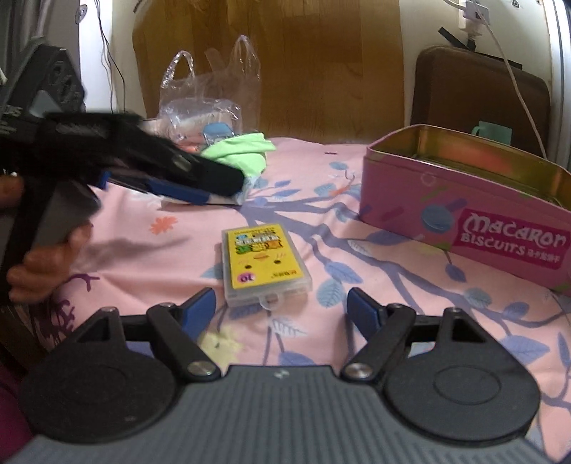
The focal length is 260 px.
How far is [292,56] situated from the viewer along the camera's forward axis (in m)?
0.520

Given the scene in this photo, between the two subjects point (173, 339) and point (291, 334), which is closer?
point (173, 339)

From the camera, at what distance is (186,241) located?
0.755 ft

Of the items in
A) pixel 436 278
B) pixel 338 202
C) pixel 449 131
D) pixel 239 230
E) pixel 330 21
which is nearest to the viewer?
pixel 436 278

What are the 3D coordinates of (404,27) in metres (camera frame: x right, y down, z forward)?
(0.265, -0.429, 0.398)

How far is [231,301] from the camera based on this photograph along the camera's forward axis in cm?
16.2

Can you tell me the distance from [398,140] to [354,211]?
0.474 feet

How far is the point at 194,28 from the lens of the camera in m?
0.547

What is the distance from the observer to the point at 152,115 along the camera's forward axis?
742 millimetres

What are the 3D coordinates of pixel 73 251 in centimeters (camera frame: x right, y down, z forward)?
(-14.1, 1.6, 14.2)

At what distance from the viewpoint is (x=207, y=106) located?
593mm

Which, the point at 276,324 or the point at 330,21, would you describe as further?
the point at 330,21

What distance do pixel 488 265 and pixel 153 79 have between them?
0.902 meters

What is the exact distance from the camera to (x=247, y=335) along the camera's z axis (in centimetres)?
14.9

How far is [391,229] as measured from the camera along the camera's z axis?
23.0 cm

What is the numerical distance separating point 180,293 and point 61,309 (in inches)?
4.02

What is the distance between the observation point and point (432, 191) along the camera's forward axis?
18.9cm

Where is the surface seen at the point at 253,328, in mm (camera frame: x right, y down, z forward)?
(-16, 60, 153)

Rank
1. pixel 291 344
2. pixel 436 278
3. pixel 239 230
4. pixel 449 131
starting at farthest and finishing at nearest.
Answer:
pixel 449 131
pixel 239 230
pixel 436 278
pixel 291 344

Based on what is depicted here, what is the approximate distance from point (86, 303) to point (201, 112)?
557mm

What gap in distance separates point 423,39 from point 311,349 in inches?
24.12

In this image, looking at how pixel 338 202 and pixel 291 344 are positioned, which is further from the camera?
pixel 338 202

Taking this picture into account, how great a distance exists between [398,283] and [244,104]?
590mm
